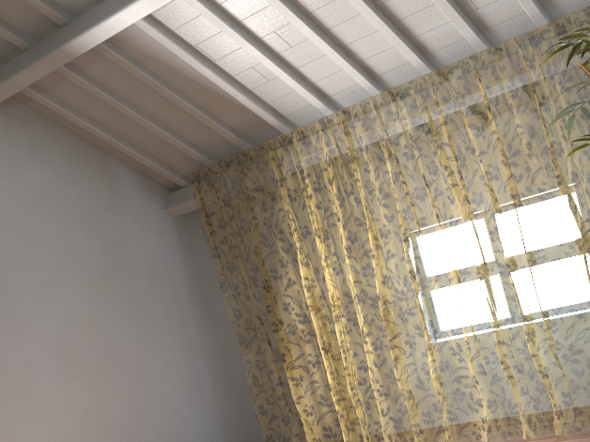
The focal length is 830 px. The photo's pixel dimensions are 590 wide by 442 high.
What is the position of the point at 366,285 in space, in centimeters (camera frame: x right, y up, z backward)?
(134, -121, -1555)

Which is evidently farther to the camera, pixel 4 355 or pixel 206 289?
pixel 206 289

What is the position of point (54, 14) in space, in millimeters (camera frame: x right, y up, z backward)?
(-1598, 1369, -5553)

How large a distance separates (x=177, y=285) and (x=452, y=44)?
127 inches

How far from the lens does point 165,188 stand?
25.0ft

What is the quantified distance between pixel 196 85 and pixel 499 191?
832cm

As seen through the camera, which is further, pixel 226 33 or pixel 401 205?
pixel 401 205

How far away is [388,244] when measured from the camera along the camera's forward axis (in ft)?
49.4

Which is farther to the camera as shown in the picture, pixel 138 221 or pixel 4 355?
pixel 138 221

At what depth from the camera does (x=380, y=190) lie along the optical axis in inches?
601

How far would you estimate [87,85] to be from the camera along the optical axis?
20.4 ft

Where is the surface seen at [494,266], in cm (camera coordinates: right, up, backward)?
(329, -75, -1376)

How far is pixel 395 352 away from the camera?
22.4m

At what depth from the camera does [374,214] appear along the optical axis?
1541 centimetres

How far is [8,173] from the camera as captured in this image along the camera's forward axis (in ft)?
20.6

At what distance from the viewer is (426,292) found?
48.4ft

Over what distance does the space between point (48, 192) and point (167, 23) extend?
1.76 metres

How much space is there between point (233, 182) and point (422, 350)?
5369 millimetres

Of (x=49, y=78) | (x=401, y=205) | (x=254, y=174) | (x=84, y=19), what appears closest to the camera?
(x=84, y=19)

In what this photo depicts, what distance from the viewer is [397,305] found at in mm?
15012

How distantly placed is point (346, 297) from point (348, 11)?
1089 cm

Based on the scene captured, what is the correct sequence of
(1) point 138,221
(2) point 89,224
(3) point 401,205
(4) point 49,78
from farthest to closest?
(3) point 401,205, (1) point 138,221, (2) point 89,224, (4) point 49,78

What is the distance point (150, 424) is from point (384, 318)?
16518 mm
